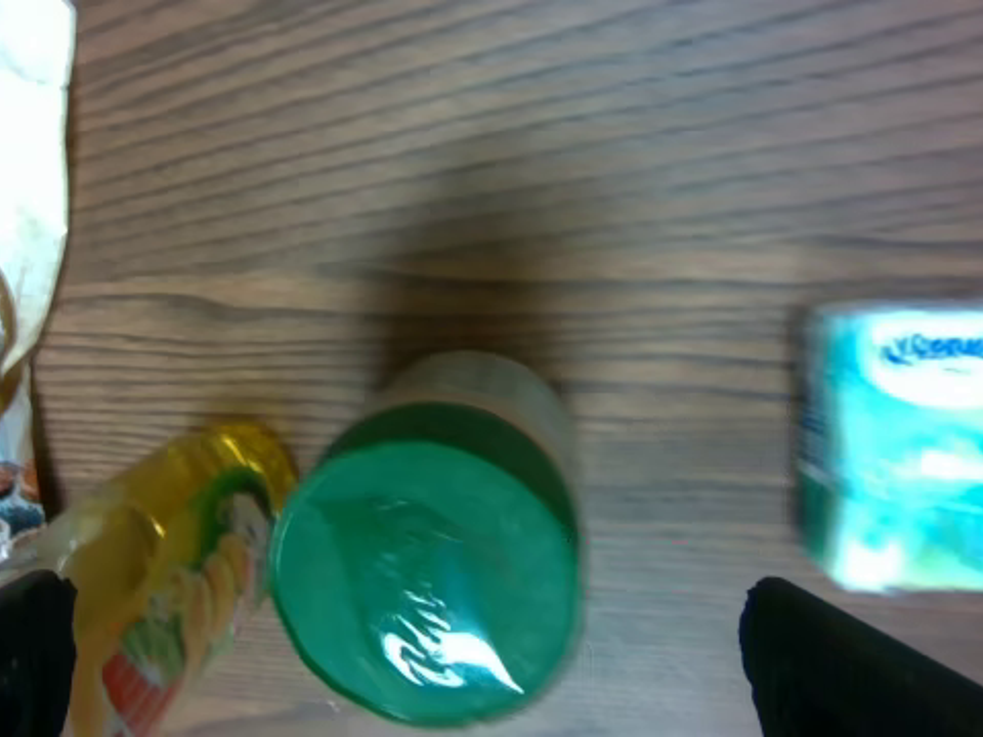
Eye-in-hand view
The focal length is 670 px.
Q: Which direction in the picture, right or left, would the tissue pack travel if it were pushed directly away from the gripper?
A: right
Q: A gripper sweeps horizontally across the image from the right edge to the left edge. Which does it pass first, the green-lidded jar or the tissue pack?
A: the tissue pack
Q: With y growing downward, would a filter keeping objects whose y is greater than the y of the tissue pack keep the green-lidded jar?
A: yes
